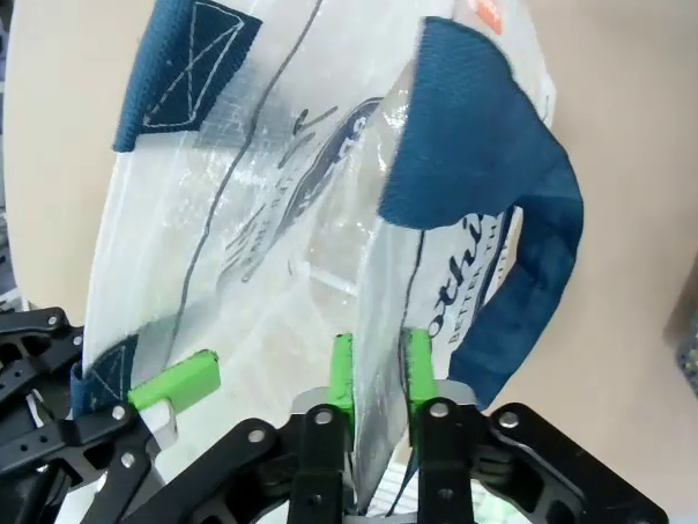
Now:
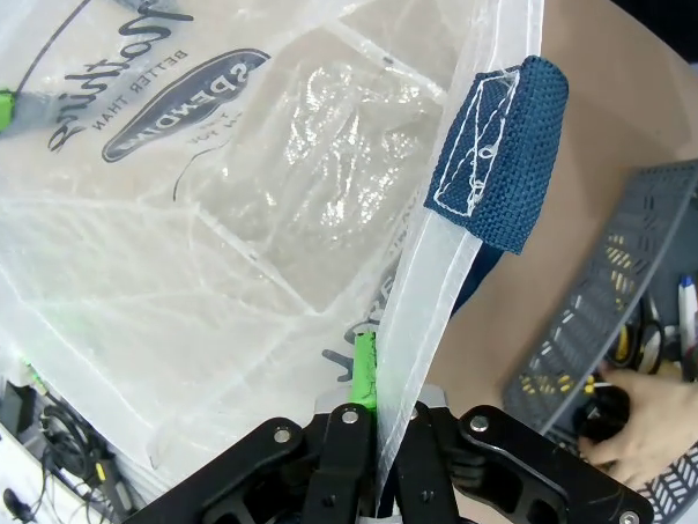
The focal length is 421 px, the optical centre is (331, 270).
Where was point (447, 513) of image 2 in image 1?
on the gripper
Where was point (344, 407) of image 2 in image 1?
on the gripper
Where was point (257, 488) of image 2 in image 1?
on the gripper
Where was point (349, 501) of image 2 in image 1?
on the gripper
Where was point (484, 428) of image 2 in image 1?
on the gripper
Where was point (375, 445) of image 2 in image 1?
on the gripper
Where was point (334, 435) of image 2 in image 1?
on the gripper
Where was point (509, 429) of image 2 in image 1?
on the gripper
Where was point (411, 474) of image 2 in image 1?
on the gripper
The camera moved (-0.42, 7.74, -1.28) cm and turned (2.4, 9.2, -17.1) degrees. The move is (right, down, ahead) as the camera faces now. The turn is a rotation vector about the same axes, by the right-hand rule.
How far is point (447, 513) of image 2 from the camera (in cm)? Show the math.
Match in image 1: it moves with the camera, so can't triangulate
Depth by eye ≈ 7.0 cm
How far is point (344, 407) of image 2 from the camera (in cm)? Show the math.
Match in image 1: it moves with the camera, so can't triangulate
Depth by eye ≈ 10.8 cm
